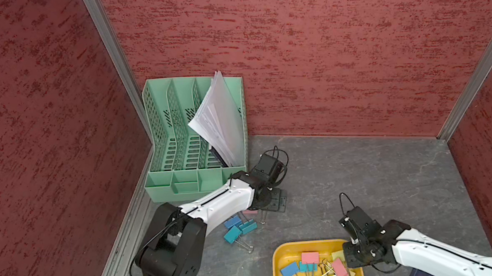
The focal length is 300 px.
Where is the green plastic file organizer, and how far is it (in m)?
(182, 159), 1.134 m
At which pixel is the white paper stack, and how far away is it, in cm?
(219, 116), 95.0 cm
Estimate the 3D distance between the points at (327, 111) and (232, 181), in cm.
63.2
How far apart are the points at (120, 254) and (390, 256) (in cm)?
80.8
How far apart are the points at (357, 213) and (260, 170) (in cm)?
25.6
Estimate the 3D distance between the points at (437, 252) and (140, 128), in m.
1.103
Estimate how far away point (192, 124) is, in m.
0.898
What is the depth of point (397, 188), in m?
1.080
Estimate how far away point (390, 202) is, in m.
1.048
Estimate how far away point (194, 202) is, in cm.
56.0
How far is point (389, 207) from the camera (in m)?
1.034
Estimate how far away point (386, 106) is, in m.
1.154
